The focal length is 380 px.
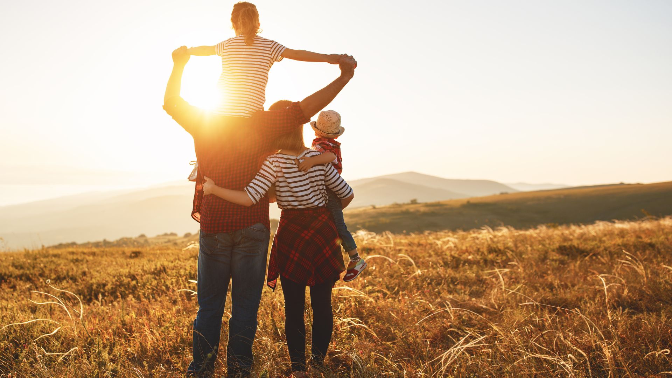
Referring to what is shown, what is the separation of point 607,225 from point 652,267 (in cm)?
735

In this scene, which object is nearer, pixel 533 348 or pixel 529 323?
pixel 533 348

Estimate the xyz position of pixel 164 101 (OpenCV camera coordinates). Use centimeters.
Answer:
(-139, -71, 311)

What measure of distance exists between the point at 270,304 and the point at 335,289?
88 cm

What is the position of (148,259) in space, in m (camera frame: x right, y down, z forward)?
(-4.47, 1.68, 9.14)

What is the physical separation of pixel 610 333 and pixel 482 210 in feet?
167

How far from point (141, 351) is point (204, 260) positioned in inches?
65.6

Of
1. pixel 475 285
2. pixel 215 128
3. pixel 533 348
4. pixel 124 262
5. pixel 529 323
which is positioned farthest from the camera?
pixel 124 262

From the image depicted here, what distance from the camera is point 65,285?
6.58m

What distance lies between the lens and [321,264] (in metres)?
3.32

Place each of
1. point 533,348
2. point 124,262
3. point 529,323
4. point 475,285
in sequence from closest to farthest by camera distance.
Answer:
point 533,348, point 529,323, point 475,285, point 124,262

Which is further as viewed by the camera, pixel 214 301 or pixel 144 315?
pixel 144 315

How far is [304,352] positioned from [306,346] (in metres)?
0.44

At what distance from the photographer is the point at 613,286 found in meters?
5.39

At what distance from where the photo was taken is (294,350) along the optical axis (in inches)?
133

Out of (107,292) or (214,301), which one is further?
(107,292)

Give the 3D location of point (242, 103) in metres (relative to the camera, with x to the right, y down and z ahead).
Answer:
(-0.74, -0.67, 3.01)

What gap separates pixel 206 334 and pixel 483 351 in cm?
251

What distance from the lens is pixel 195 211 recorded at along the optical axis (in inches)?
130

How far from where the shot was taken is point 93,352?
373cm

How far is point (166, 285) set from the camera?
637 cm

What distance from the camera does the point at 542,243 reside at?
30.7 ft

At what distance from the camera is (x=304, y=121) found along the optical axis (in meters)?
3.11
